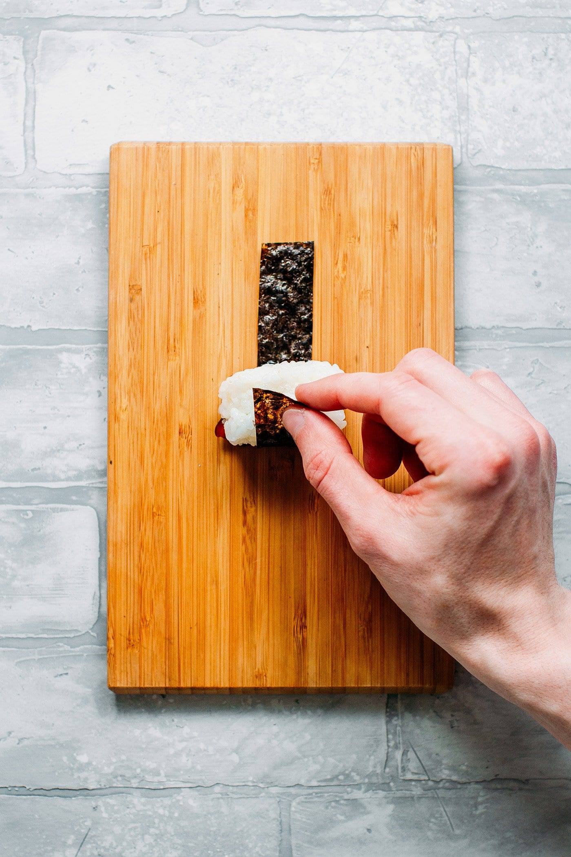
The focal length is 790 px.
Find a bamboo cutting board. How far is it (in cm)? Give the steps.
Pixel: (253, 507)
Edges: (232, 687), (279, 143)
Span in the image = sqrt((279 - 232)**2 + (687 - 143)**2) = 546 px
True span ~ 28.9 cm
Distance from the camera = focal length * true span / span in the image = 790 * 28.9 / 546 = 41.8 cm
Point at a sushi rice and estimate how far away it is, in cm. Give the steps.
Pixel: (273, 382)
Edges: (220, 415), (336, 365)
Span in the image = sqrt((336 - 220)**2 + (415 - 365)**2) = 126 px
True span ~ 6.3 cm
Distance from the camera = focal length * true span / span in the image = 790 * 6.3 / 126 = 39.5 cm
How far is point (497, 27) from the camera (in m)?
0.443
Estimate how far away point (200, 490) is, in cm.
41.9
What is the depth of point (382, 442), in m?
0.393
